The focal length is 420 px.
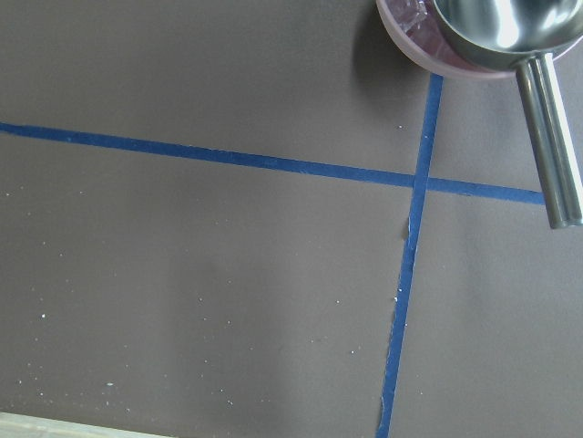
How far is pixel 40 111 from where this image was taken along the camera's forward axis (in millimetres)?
347

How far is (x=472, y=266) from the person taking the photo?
0.337 meters

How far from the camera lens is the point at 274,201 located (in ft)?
1.121

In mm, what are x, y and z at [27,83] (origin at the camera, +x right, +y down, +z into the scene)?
(-218, -111, 346)

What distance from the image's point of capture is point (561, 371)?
0.338 metres

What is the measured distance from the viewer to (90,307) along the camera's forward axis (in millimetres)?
354

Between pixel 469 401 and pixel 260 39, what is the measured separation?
0.337 metres

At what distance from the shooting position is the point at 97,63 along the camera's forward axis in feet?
1.124

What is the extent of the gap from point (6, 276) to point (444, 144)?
37.8cm

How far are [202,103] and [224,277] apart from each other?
14.3cm

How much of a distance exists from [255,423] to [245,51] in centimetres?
30.5

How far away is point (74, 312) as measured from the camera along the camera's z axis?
0.355 meters

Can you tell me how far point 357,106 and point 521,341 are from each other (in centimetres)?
23.0

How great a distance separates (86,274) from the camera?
1.156ft

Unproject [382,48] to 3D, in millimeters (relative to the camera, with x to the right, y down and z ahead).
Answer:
(70, -133, 331)

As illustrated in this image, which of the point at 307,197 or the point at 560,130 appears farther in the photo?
the point at 307,197

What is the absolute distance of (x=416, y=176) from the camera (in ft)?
1.100

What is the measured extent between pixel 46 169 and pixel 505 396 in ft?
1.377

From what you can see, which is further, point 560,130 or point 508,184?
point 508,184

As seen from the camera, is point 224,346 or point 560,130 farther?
point 224,346

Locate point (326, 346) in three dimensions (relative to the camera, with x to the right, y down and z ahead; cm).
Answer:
(2.8, 10.5, 34.6)
